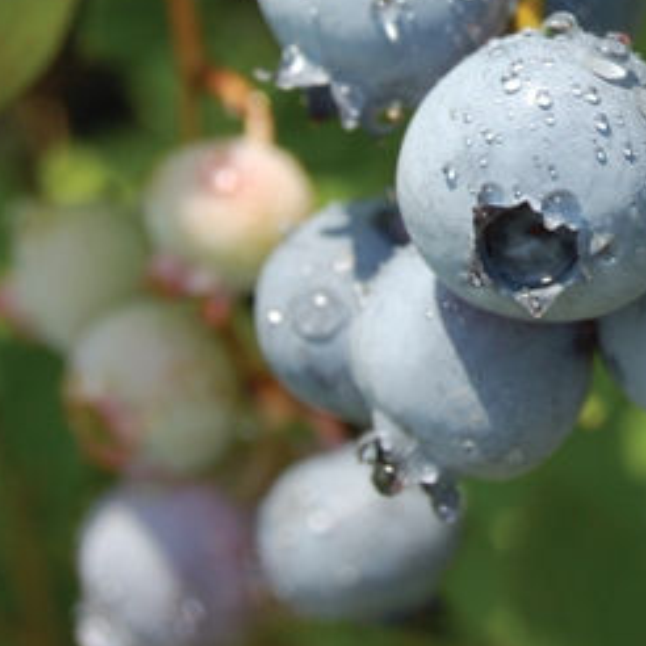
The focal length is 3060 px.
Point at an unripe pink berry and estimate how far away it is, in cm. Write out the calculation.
Location: (153, 389)
Opposite edges: (90, 326), (219, 458)
Span in the image = √((219 − 90)² + (458 − 326)²) = 185 px
Real span ≈ 1.2 cm
Depth = focal length × real span ÷ span in the image = 3060 × 1.2 ÷ 185 = 19.8 cm
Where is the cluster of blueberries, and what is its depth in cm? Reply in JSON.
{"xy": [565, 98], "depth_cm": 14.5}
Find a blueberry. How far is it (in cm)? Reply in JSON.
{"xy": [552, 174], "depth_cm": 14.4}
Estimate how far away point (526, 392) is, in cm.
15.5
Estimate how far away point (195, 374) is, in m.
0.199
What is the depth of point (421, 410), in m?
0.155
